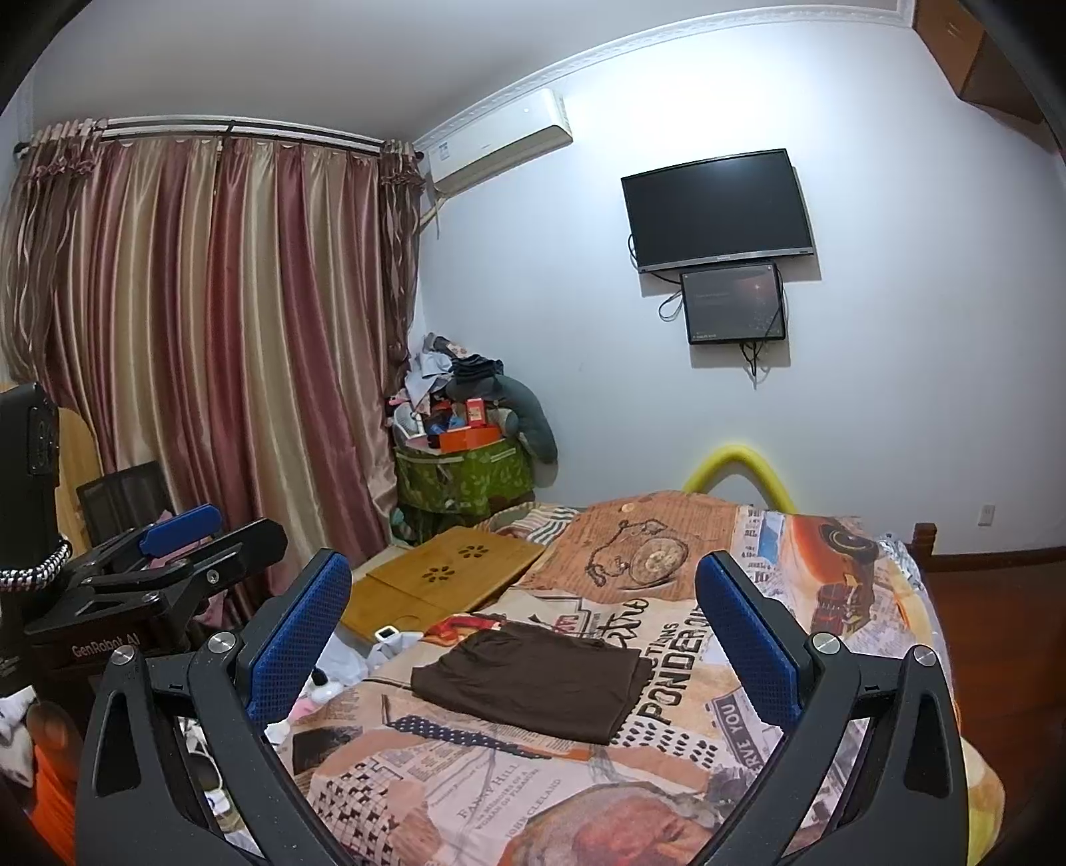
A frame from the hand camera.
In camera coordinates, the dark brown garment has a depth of 0.45 m.
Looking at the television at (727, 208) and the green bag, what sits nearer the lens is the television.
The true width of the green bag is 0.29 m.
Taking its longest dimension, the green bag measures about 0.69 m.
